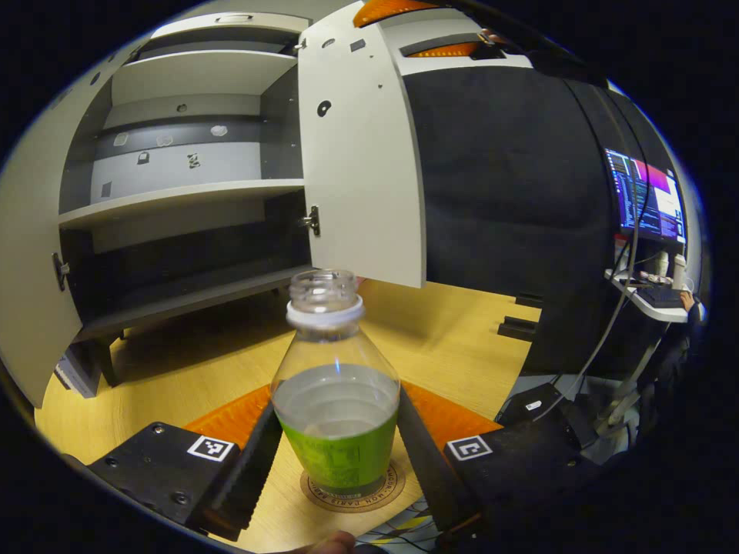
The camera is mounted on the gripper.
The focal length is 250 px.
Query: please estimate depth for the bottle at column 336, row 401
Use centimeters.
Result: Approx. 9.2cm.
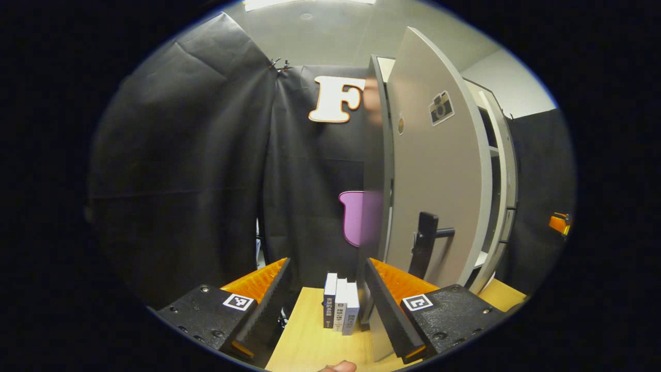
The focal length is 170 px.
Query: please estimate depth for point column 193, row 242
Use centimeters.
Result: Approx. 27.6cm.
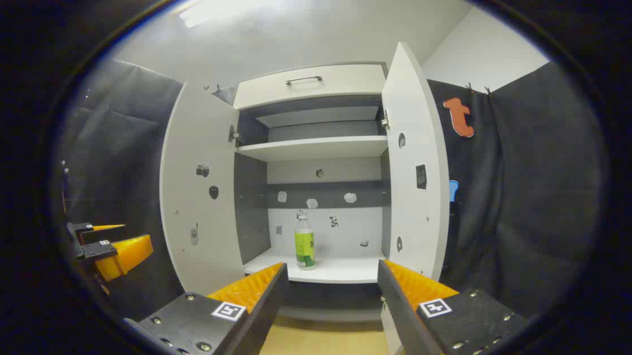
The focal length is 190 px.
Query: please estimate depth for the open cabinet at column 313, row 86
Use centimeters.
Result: Approx. 50.8cm.
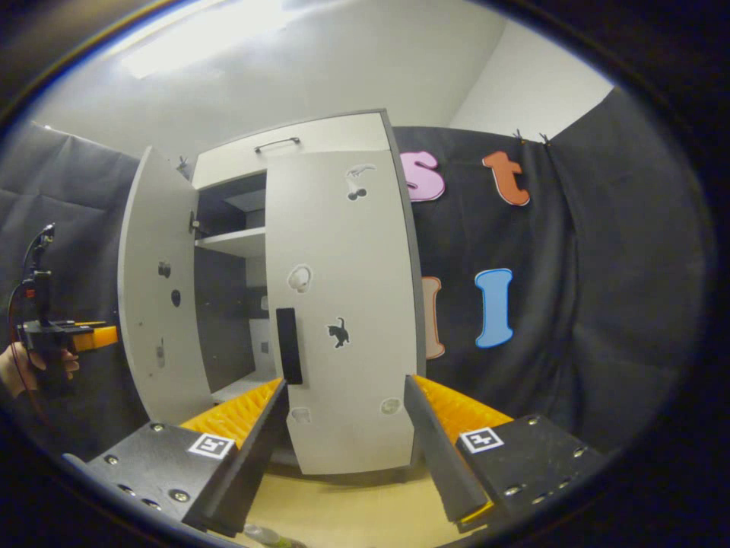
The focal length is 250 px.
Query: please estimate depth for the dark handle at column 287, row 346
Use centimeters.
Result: Approx. 41.1cm.
